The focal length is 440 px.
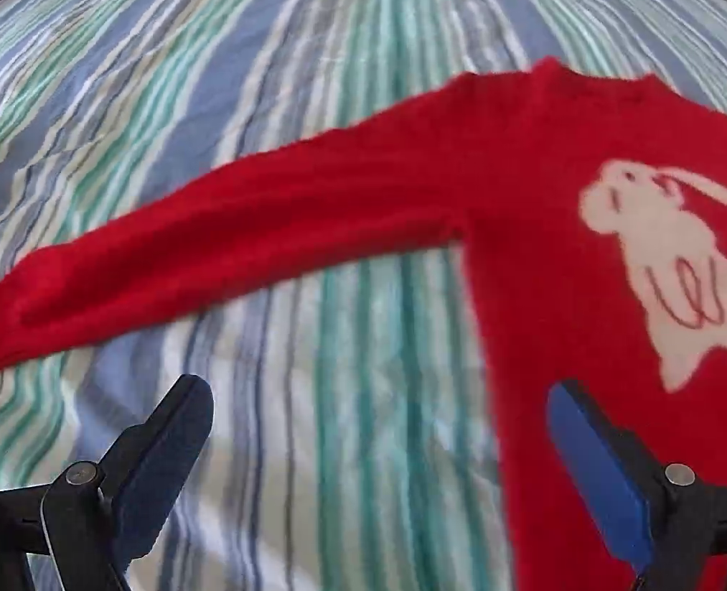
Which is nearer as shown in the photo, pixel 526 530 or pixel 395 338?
pixel 526 530

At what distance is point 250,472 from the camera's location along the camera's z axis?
19.3 centimetres

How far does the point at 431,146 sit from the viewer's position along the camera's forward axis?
0.985ft

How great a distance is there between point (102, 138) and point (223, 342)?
0.24 metres

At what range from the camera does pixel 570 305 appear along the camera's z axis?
0.779 feet

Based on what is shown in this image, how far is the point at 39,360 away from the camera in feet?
0.70

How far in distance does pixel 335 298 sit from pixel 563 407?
15.4 cm

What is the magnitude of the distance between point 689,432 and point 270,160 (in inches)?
12.48

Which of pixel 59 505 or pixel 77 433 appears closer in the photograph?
pixel 59 505

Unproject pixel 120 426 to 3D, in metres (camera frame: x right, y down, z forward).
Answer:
(-0.126, 0.070, 0.199)

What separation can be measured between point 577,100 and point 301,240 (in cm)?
28.9

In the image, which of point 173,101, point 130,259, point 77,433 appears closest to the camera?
point 77,433

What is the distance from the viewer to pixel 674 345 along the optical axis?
227 millimetres

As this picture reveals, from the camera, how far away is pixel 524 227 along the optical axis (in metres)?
0.26

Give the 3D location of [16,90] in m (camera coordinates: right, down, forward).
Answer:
(-0.418, -0.230, 0.361)

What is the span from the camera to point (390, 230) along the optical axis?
254 millimetres

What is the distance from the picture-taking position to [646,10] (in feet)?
1.71

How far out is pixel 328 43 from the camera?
1.251ft

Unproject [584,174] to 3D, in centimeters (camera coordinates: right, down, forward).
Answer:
(16.9, -9.0, 29.8)

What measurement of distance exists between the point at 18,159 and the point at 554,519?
0.49m

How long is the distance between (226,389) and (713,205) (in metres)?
0.40

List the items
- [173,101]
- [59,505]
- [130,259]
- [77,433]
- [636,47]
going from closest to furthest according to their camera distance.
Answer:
1. [59,505]
2. [77,433]
3. [130,259]
4. [173,101]
5. [636,47]

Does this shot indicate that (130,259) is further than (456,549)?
Yes
